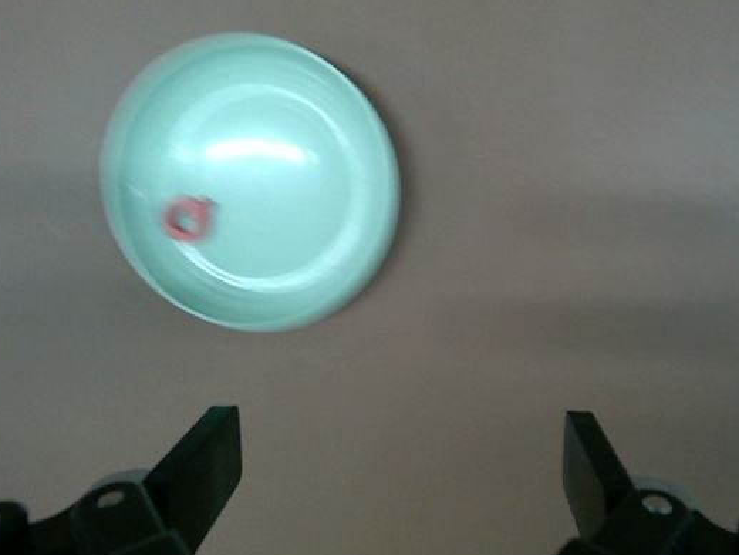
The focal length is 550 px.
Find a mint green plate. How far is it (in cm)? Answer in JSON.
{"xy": [252, 172], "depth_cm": 39.6}
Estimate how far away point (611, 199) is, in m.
0.40
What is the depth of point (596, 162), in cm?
39.4
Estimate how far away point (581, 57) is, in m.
0.39
